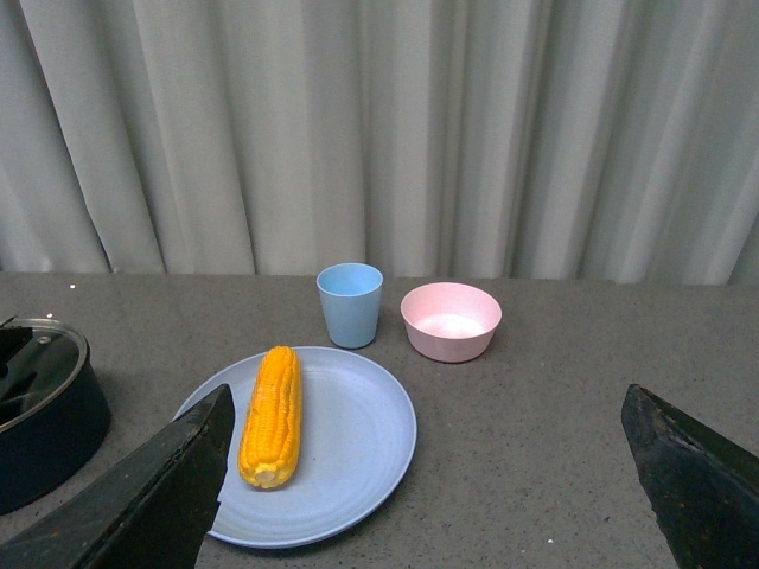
The three-part move needed to put the fingertips on the corn at (269,447) is 0.10 m to the left, 0.23 m down and 0.19 m forward.
The plate at (359,417) is located 0.38 m from the end effector's fingertips.
